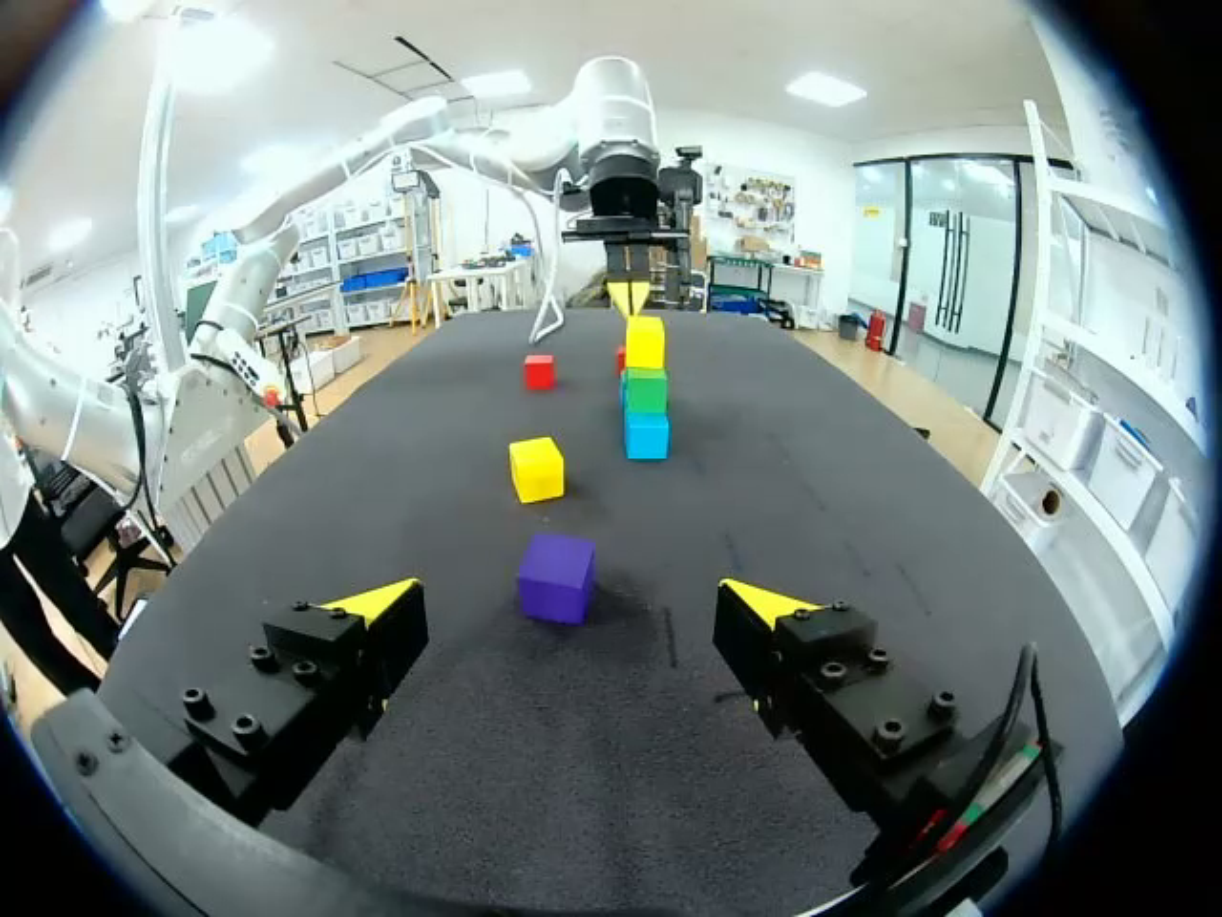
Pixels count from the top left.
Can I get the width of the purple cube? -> about 3.2 centimetres
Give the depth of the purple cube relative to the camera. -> about 16.7 centimetres
